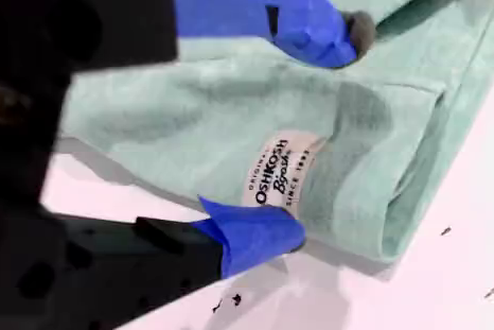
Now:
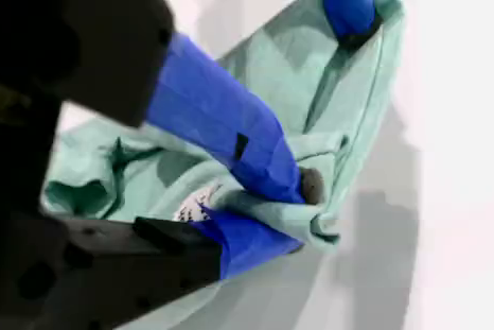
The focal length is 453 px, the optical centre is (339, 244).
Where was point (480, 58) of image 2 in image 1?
out of view
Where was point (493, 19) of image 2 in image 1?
out of view
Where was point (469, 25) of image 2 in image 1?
out of view
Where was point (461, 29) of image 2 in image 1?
out of view
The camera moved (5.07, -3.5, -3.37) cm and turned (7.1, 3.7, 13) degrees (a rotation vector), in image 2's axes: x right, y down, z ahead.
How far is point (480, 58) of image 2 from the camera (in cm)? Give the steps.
Same point in image 1: out of view, so can't triangulate
Depth by eye ≈ 17.6 cm
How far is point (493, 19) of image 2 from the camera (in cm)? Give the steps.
Same point in image 1: out of view, so can't triangulate
Depth by eye ≈ 18.1 cm
